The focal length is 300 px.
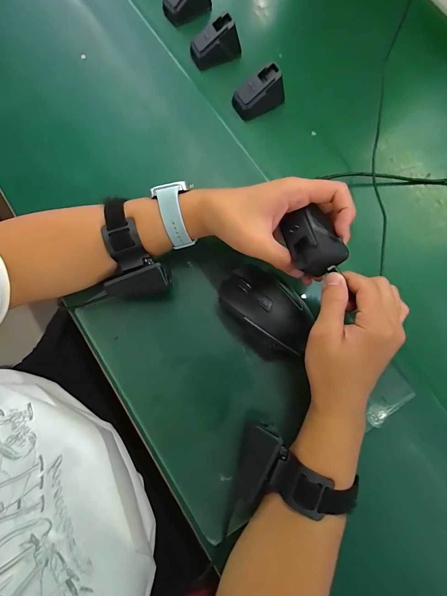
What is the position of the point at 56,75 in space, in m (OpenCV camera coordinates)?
(-0.237, -0.316, 0.427)

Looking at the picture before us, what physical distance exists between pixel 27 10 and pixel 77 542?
70.3 cm

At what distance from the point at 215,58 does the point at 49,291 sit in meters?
0.388

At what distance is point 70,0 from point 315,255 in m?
0.547

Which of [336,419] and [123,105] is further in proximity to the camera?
[123,105]

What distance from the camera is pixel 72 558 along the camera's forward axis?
10.95 inches

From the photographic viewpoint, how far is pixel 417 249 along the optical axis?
39.8cm

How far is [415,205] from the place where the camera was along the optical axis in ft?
1.309

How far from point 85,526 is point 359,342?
1.075 ft

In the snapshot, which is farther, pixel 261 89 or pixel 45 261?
pixel 261 89

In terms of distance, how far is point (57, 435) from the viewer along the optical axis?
12.11 inches

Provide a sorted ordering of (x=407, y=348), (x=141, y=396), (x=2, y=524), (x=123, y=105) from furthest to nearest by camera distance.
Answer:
(x=141, y=396) → (x=123, y=105) → (x=407, y=348) → (x=2, y=524)

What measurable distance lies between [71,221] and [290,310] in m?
0.247

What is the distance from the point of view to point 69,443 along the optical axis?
0.322 m

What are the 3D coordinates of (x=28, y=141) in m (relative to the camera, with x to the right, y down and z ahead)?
(-0.264, -0.213, 0.407)

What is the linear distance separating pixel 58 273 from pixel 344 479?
340mm

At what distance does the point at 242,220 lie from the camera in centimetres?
27.7

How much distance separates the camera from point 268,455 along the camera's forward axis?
27.9 cm

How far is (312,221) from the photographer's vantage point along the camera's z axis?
276mm

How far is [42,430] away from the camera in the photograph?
0.297 metres

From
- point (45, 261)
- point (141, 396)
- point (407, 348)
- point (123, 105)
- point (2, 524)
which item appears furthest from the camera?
point (141, 396)

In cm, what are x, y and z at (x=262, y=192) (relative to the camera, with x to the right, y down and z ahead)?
(3.6, -9.8, 27.8)

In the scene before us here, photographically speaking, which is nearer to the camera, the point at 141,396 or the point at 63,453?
the point at 63,453
